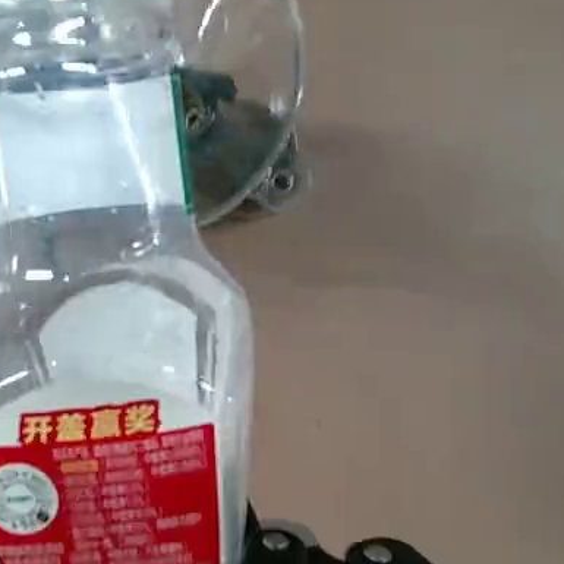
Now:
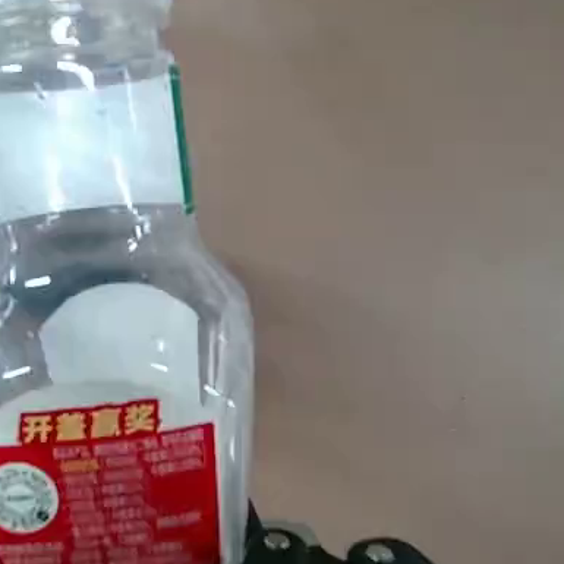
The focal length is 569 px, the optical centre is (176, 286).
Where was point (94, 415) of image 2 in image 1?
moved
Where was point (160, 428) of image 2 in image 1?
moved
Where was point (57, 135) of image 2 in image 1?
moved
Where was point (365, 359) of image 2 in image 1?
[538, 171]
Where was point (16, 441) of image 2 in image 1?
moved
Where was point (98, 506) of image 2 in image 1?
moved
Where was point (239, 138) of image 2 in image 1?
out of view
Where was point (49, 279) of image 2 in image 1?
moved
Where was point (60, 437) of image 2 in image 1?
moved
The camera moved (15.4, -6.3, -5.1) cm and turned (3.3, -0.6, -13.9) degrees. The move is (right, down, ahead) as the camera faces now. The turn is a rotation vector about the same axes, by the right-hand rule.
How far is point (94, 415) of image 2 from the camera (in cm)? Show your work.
Same point in image 1: it moved, so can't triangulate
Estimated depth ≈ 9.0 cm
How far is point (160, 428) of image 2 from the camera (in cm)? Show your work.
Same point in image 1: it moved, so can't triangulate
Estimated depth ≈ 9.2 cm
